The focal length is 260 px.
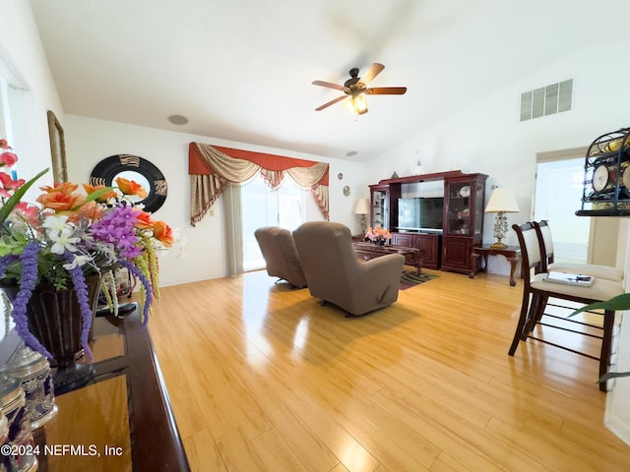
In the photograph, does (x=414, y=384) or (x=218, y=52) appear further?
(x=218, y=52)

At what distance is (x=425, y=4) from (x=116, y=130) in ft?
12.9

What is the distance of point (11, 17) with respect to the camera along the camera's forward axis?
4.71 ft

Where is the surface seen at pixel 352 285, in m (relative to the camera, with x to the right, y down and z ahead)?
(0.36, 0.47, 2.41)

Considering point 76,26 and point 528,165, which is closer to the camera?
point 76,26

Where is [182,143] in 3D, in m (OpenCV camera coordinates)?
(-2.04, -1.43, 3.94)

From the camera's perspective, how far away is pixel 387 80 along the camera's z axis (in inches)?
134

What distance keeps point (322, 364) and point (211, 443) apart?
2.75 ft

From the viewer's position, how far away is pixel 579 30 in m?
3.01

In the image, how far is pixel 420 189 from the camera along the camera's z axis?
516 centimetres

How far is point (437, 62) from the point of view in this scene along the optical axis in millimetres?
3209

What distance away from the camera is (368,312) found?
272 centimetres

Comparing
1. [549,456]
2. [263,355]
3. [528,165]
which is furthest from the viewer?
[528,165]

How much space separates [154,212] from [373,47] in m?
3.57

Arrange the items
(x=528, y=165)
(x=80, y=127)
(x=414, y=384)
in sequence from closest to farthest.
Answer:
1. (x=414, y=384)
2. (x=80, y=127)
3. (x=528, y=165)

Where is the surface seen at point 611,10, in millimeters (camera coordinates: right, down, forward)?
(3138, -2389, 2707)

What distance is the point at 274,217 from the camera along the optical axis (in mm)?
5043

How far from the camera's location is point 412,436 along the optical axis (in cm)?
128

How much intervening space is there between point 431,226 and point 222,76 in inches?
161

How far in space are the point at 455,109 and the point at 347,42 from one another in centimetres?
275

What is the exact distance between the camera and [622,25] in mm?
2879

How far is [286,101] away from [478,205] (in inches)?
136

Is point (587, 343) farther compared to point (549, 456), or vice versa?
point (587, 343)
